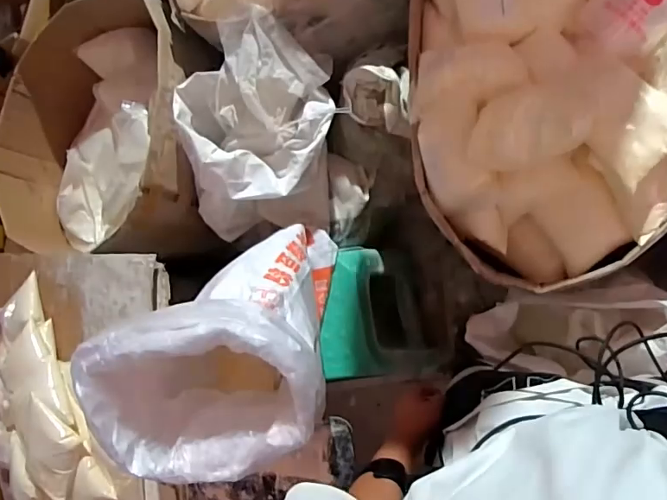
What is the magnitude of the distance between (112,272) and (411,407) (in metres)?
0.714

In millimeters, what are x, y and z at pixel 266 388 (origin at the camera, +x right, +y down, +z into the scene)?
(-159, 289, 1126)

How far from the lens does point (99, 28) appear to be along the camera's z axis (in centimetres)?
139.5

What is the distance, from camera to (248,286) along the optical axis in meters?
0.838

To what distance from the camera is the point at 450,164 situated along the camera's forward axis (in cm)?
83.0

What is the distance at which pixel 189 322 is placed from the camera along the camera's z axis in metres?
0.711

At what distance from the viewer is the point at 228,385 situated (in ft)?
3.446

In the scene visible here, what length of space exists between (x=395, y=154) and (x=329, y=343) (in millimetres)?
442

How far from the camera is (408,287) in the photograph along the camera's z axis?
1.461m

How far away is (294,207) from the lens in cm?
120.3

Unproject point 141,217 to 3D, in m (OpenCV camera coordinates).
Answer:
(-0.445, -0.064, 1.151)

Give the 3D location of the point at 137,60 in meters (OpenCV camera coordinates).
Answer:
(-0.609, -0.498, 1.400)

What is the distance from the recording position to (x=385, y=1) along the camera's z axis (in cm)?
108.2

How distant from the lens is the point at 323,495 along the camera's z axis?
1.447 ft

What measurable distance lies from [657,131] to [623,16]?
0.217m
